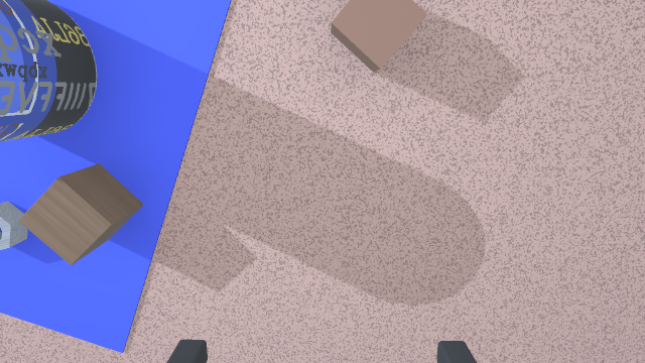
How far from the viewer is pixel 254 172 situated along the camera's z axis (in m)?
0.22

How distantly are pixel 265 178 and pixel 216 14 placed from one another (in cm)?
9.4

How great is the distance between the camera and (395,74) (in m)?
0.20

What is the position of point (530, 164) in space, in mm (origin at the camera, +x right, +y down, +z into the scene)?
(123, -10, 217)

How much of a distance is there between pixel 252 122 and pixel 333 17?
0.239ft

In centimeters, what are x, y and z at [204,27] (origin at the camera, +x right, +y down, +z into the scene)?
(-6.4, -8.3, 19.9)

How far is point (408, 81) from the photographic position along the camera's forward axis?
0.677ft

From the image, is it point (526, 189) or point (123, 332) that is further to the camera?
point (123, 332)

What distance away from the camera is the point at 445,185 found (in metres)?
0.22

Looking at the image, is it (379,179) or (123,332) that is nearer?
(379,179)

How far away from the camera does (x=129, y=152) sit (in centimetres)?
21.7

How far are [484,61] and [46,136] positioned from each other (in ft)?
0.83

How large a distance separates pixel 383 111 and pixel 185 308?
0.588 feet

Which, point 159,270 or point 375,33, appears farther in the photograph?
point 159,270

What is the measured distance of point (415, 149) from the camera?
8.49 inches

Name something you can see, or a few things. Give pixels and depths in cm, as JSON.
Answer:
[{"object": "cube", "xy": [81, 212], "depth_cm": 18.9}, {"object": "block", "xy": [376, 28], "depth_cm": 17.1}]

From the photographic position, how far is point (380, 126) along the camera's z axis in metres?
0.21

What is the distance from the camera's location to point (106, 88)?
208 mm
